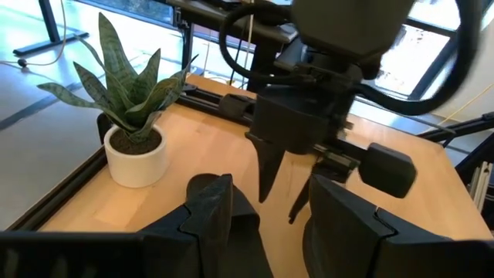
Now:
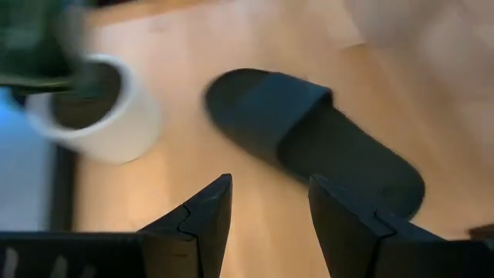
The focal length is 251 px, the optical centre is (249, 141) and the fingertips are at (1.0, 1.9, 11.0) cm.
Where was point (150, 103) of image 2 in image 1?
[162, 164]
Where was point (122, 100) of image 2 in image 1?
[150, 152]
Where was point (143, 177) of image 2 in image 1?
[125, 200]
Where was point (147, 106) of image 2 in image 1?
[159, 164]
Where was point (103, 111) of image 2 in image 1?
[135, 152]
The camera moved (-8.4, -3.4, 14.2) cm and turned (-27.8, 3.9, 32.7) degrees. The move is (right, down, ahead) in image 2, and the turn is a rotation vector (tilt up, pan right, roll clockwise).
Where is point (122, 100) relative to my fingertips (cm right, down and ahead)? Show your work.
Match in image 1: (150, 152)
Lens distortion: small
Corrected for the turn = (150, 152) rotated by (27.8, -3.9, -32.7) degrees = (113, 93)
Disparity in x = 113 - 122 = -9 px, too small to triangulate
Depth ≈ 23.4 cm
Right of the camera = (x - centre x) · depth / focal length = (122 - 249) · 23.4 / 251 = -11.8 cm
Down from the camera = (y - centre y) · depth / focal length = (100 - 141) · 23.4 / 251 = -3.8 cm
From the fingertips = (right, down, depth) - fingertips = (-11.8, -3.8, 23.4) - (1.0, 1.9, 11.0) = (-12.8, -5.7, 12.4) cm
Between the fingers? no
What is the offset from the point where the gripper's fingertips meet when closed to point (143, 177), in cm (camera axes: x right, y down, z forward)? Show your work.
Match in image 1: (125, 200)
Lens distortion: small
Corrected for the turn = (125, 200) rotated by (27.8, -3.9, -32.7) degrees = (129, 144)
Disparity in y = 144 - 177 = -33 px
Pixels from centre = 144 - 141 = 3 px
Depth = (focal length · move down - pixels from centre · move ahead) / disparity = (251 · (-3.4) - 3 · 14.2) / (-33) = (-853.4 - 42.6) / (-33) = -896 / (-33) = 27.2 cm
Right of the camera = (x - centre x) · depth / focal length = (143 - 249) · 27.2 / 251 = -11.5 cm
Down from the camera = (y - centre y) · depth / focal length = (177 - 141) · 27.2 / 251 = 3.9 cm
From the fingertips = (right, down, depth) - fingertips = (-11.5, 3.9, 27.2) - (1.0, 1.9, 11.0) = (-12.5, 2.0, 16.2) cm
Between the fingers? no
